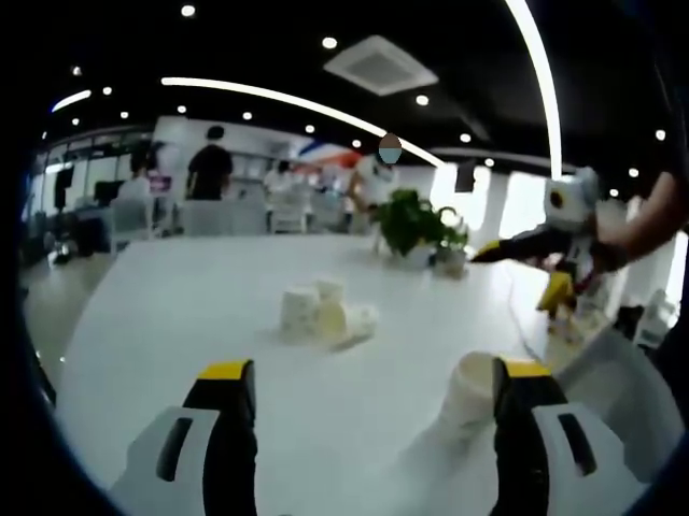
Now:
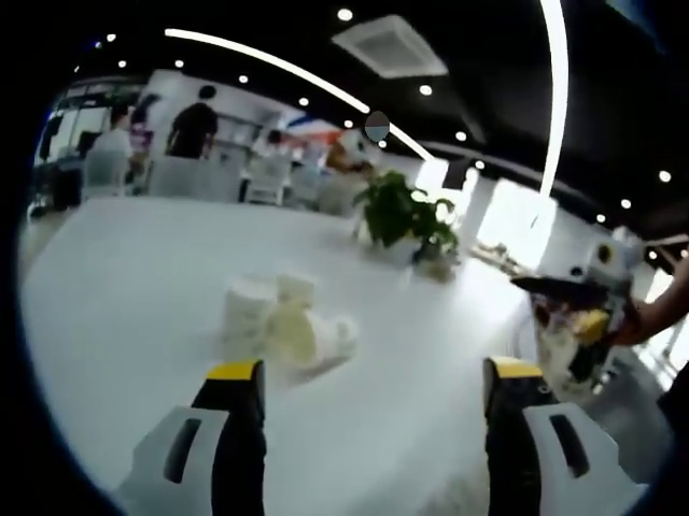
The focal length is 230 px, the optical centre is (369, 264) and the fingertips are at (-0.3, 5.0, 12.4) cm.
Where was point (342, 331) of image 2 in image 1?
[365, 314]
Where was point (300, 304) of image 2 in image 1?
[335, 299]
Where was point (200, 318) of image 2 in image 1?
[256, 321]
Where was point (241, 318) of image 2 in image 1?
[297, 307]
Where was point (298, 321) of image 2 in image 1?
[335, 309]
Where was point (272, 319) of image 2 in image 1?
[317, 309]
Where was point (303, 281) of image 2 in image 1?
[333, 284]
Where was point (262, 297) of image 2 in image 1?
[309, 292]
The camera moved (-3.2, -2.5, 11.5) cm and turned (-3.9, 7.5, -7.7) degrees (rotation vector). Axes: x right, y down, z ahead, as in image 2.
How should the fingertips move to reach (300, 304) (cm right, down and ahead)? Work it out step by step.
In image 1: (335, 299)
Lens distortion: small
Corrected for the turn = (335, 299) rotated by (3.9, -7.5, 7.7) degrees = (300, 277)
Disparity in y = 277 - 304 = -27 px
Pixels from centre = 277 - 264 = 13 px
Depth = (focal length * move down - pixels from centre * move ahead) / disparity = (230 * (-2.5) - 13 * 11.5) / (-27) = (-575 - 149.5) / (-27) = -724.5 / (-27) = 26.8 cm
Right of the camera ≈ -8.3 cm
Down from the camera ≈ 4.9 cm
Offset = (right, down, depth) - fingertips = (-8.3, 4.9, 26.8) - (-0.3, 5.0, 12.4) = (-8.0, -0.1, 14.4) cm
If I closed now, would that point be between the fingertips? no
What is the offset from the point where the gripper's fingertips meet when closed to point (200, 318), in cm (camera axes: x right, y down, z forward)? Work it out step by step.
In image 1: (256, 321)
Lens distortion: too large to triangulate
Depth ≈ 22.7 cm
Right of the camera ≈ -21.3 cm
Down from the camera ≈ 6.8 cm
Offset = (right, down, depth) - fingertips = (-21.3, 6.8, 22.7) - (-0.3, 5.0, 12.4) = (-21.0, 1.8, 10.3) cm
If I closed now, would that point be between the fingertips? no
